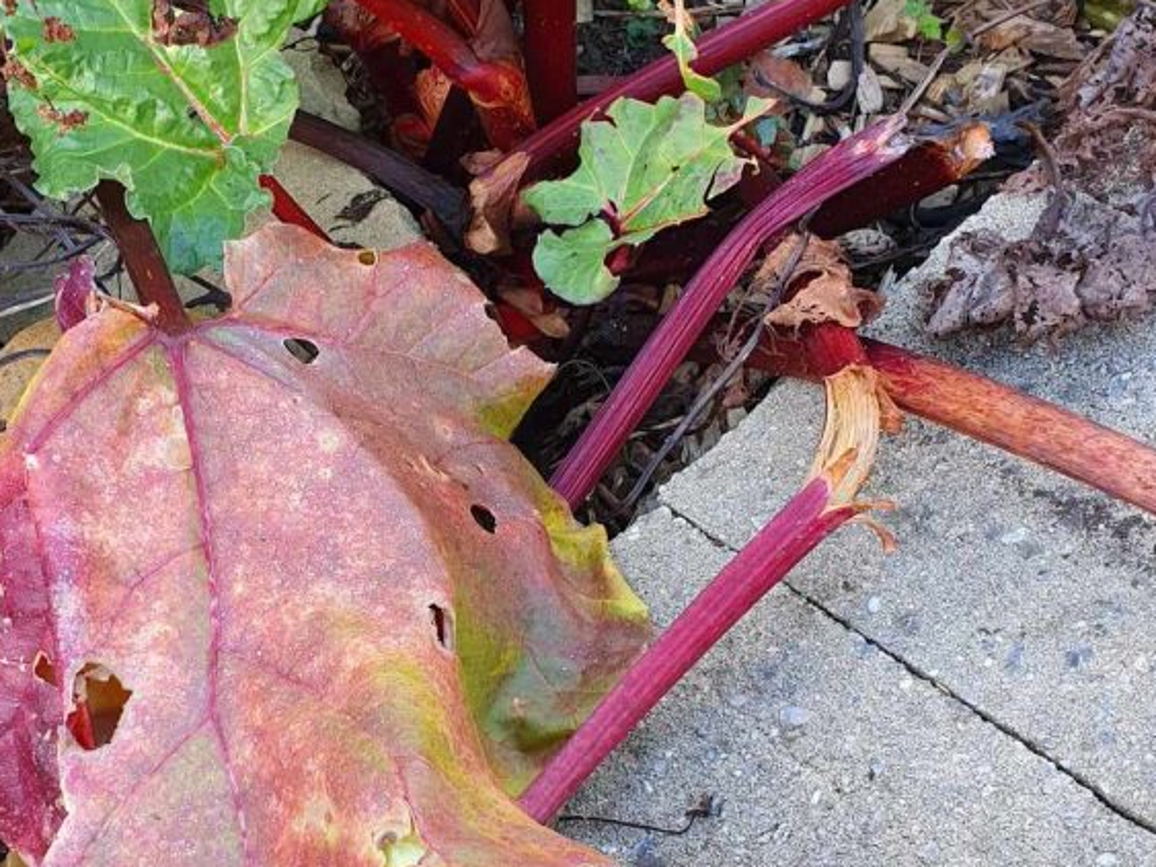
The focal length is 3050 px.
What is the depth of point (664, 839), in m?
0.92
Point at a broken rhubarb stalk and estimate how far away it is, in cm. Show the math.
Location: (734, 584)
Opposite edges: (536, 816), (881, 407)
Apparent size = √((881 − 536)² + (816 − 407)²) = 535 px
Real size ≈ 16.2 cm
Depth = focal length × real size / apparent size = 3050 × 16.2 / 535 = 92.4 cm
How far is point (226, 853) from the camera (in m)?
0.80
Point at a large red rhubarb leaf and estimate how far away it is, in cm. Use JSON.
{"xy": [278, 759], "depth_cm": 80.2}
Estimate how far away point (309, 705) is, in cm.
80.9
